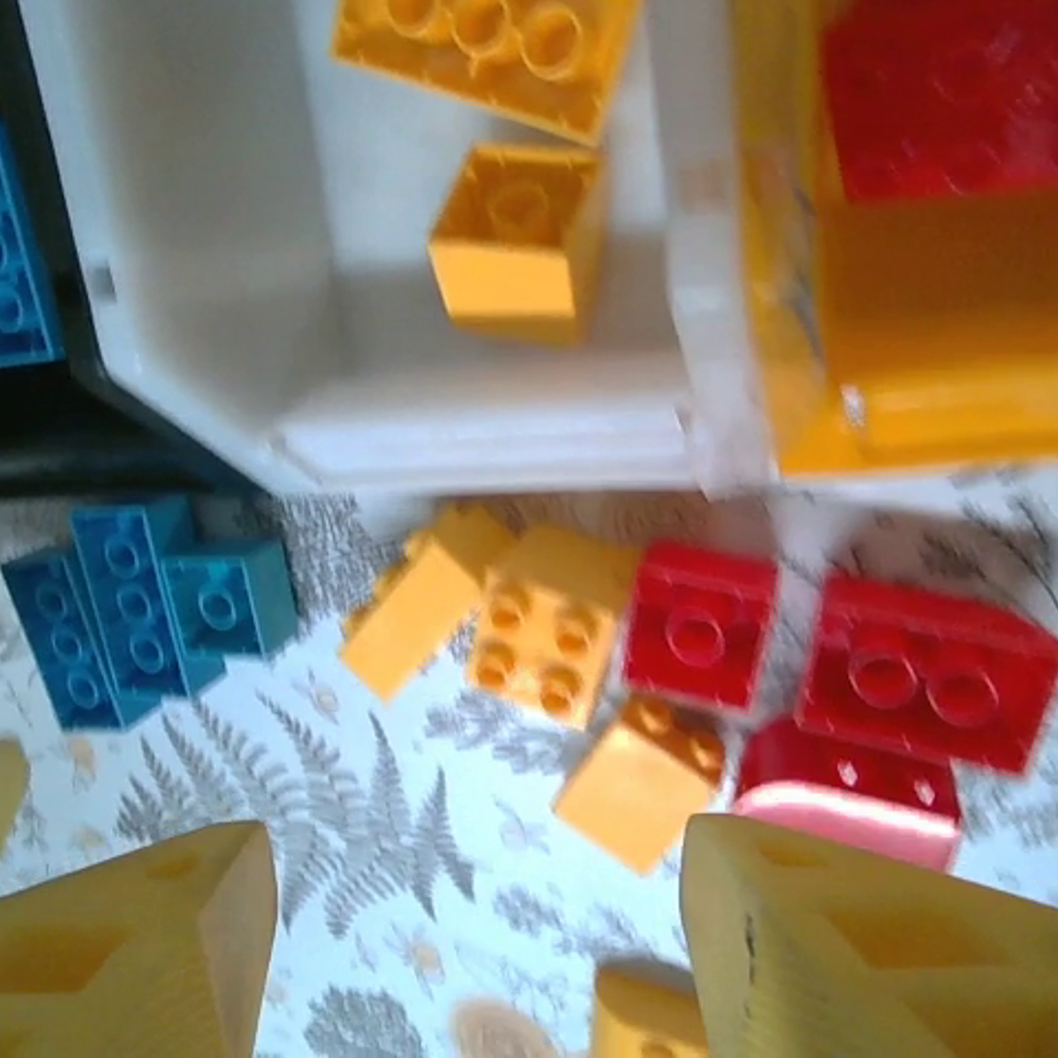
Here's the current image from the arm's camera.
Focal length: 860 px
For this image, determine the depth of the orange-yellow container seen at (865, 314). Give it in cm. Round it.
18 cm.
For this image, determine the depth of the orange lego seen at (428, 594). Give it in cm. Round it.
21 cm.
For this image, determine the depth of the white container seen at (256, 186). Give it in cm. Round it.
20 cm.
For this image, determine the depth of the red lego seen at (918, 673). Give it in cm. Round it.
18 cm.
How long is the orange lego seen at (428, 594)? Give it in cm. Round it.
6 cm.
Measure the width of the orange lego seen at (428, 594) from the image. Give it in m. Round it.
0.02 m.
